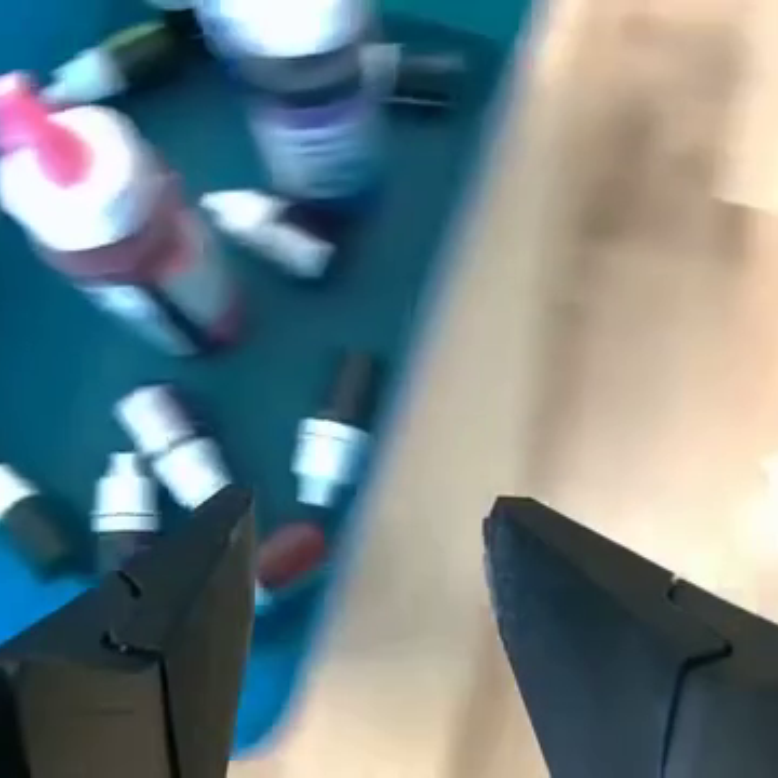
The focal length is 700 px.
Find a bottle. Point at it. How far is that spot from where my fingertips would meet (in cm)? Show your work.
Where the fingertips would meet: at (377, 518), depth ≈ 11.0 cm
Bottle: at (87, 191), depth ≈ 14.7 cm
Ahead = object depth - fingertip depth = 14.7 - 11.0 = 3.7 cm
Right of the fingertips ≈ -5.7 cm
Down from the fingertips ≈ -6.2 cm
Total distance = sqrt(ahead^2 + right^2 + down^2) = sqrt(3.7^2 + (-5.7)^2 + (-6.2)^2) = 9.2 cm
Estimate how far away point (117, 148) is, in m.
0.147
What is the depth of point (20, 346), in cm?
24.7
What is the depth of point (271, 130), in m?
0.193
